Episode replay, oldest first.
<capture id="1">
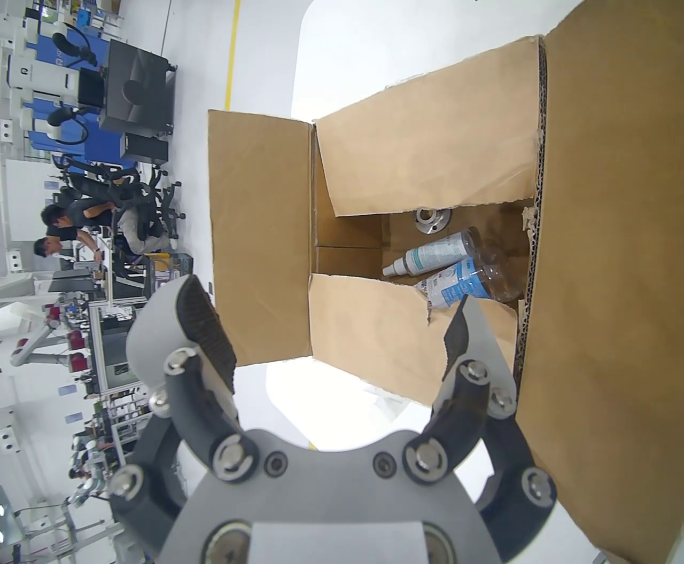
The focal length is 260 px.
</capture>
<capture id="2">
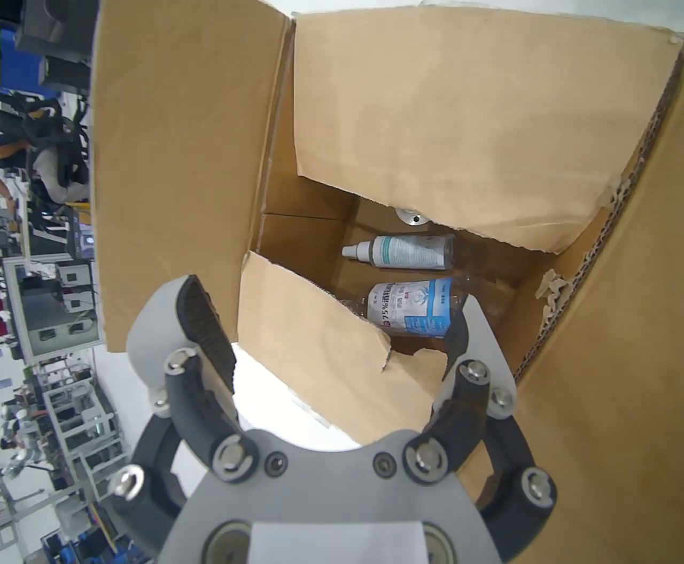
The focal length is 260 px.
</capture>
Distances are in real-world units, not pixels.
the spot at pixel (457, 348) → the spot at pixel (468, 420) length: 3.5 cm
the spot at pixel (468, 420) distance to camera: 6.7 cm
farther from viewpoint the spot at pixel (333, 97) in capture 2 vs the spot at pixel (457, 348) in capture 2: the spot at pixel (333, 97) in capture 2
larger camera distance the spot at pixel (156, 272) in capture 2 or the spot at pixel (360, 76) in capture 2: the spot at pixel (156, 272) in capture 2
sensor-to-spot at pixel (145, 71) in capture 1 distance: 252.4 cm
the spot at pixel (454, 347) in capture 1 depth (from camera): 9.9 cm
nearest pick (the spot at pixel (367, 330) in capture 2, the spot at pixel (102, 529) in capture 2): the spot at pixel (367, 330) in capture 2
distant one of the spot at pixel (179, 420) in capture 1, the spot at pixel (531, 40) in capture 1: the spot at pixel (531, 40) in capture 1
